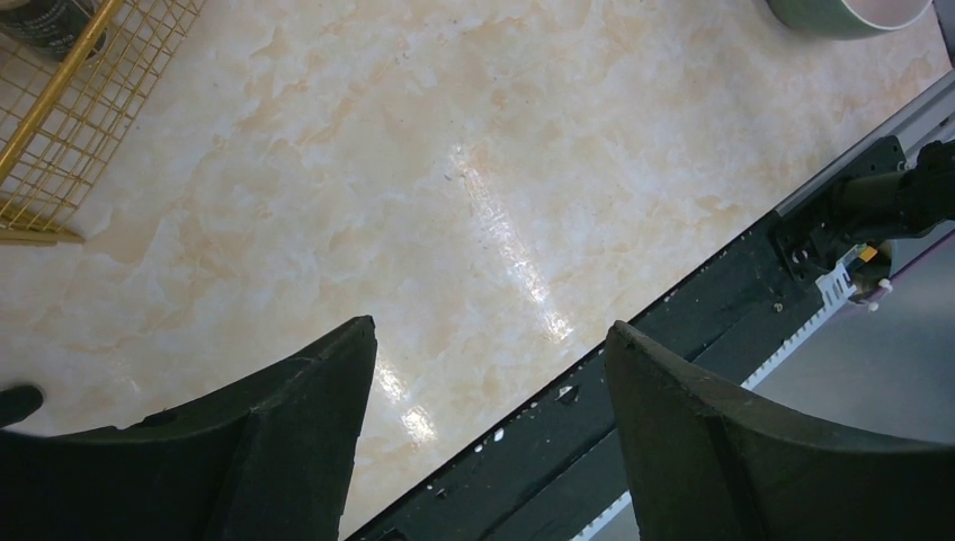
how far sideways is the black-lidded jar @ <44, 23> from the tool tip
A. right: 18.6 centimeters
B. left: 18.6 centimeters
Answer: B.
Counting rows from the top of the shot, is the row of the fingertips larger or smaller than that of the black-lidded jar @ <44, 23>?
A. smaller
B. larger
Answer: B.
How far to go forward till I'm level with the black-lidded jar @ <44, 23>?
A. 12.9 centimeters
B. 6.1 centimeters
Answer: A.
